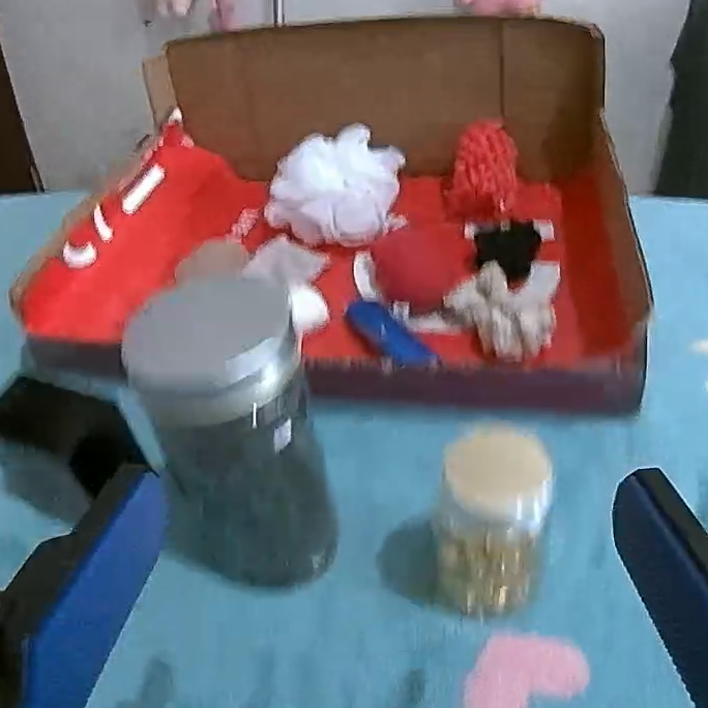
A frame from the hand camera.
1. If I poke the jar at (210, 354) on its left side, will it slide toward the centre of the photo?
yes
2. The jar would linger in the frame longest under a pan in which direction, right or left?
left
